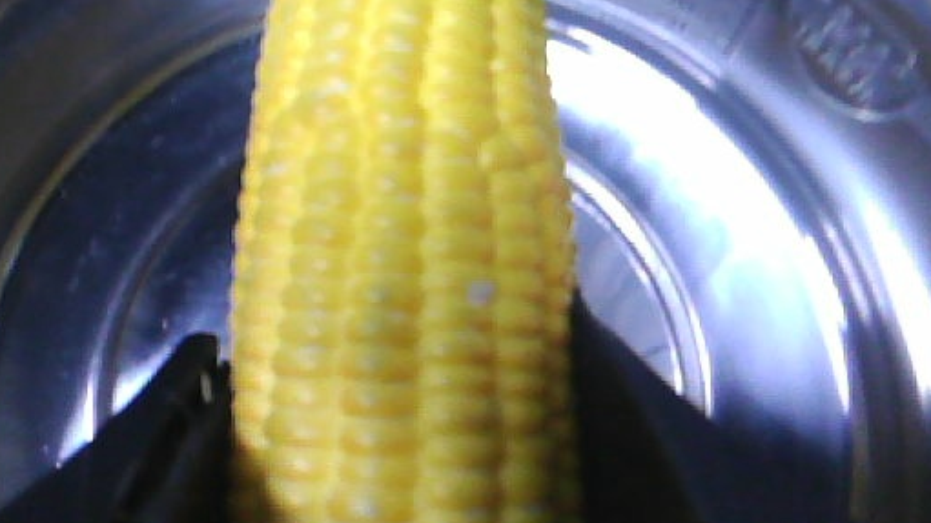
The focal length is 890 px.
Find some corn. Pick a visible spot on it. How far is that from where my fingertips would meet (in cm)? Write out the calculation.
Where the fingertips would meet: at (401, 396), depth: about 11.7 cm
Corn: at (407, 467), depth: about 8.0 cm
Ahead = object depth - fingertip depth = 8.0 - 11.7 = -3.7 cm
Right of the fingertips: about 0.0 cm
Down from the fingertips: about -0.4 cm
Total distance = sqrt(ahead^2 + right^2 + down^2) = sqrt((-3.7)^2 + 0.0^2 + (-0.4)^2) = 3.7 cm
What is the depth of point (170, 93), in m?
0.191
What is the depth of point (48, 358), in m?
0.184
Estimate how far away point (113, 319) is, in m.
0.190
